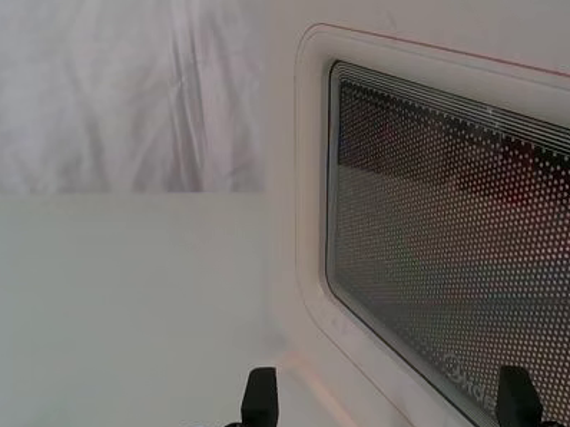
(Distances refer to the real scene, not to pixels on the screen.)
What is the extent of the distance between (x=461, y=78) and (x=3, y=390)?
1.056 feet

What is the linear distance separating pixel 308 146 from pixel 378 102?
0.209ft

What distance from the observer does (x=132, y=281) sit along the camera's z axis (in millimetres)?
467

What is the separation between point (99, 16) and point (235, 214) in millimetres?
267

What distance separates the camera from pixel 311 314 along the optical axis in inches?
12.87

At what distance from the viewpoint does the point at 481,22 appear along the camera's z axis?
6.54 inches

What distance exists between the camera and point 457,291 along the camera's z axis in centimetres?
21.9

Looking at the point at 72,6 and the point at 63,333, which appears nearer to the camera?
the point at 63,333

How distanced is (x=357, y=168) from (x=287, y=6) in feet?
0.29

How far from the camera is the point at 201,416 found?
33.2cm

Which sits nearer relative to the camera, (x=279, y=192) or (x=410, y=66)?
(x=410, y=66)

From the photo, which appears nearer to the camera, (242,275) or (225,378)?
(225,378)

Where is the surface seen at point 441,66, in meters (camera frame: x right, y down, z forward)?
(0.054, -0.050, 0.187)

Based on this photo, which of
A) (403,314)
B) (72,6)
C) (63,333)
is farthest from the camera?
(72,6)

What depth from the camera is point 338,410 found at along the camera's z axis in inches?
12.85

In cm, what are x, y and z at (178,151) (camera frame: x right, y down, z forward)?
(-12.3, -7.4, 68.6)

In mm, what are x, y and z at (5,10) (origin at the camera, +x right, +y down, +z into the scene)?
(-295, -216, 631)

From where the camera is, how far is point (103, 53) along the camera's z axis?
646 millimetres

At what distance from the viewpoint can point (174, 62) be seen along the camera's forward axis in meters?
0.65

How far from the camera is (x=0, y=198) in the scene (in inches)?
24.75

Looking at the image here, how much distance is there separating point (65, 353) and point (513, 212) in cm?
31.2

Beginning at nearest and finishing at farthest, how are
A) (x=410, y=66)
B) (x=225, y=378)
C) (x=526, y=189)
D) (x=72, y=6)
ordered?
(x=526, y=189), (x=410, y=66), (x=225, y=378), (x=72, y=6)

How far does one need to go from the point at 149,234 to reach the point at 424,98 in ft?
1.26
